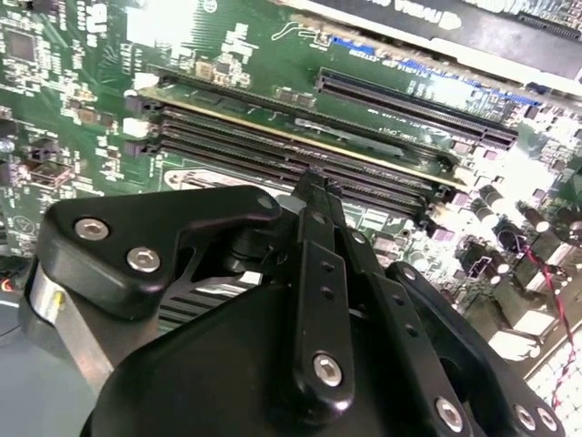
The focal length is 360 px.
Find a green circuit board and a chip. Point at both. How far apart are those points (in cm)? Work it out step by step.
Green circuit board: pixel (75, 56), depth ≈ 16.0 cm
Chip: pixel (21, 45), depth ≈ 15.9 cm
Difference in the image plane ≈ 2.4 cm
Depth difference = 16.0 − 15.9 = 0.1 cm
Total distance = √(difference in the image plane² + depth difference²) = √(2.4² + 0.1²) = 2.4 cm
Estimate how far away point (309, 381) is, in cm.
5.8
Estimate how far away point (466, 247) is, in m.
0.20
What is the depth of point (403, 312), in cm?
8.7
